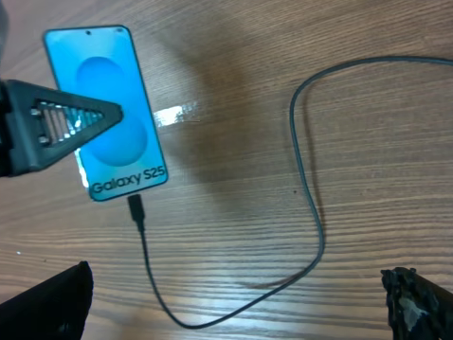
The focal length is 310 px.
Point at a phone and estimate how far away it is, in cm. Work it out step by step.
Position in the image: (90, 51)
Endpoints: (84, 27), (130, 192)
Apparent size = √((130 - 84)² + (192 - 27)²) = 171 px
Actual size ≈ 14.0 cm
Depth = focal length · actual size / apparent size = 310 · 14.0 / 171 = 25.4 cm
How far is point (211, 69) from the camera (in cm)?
32.9
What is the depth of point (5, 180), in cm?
50.1
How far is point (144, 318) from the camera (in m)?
0.417
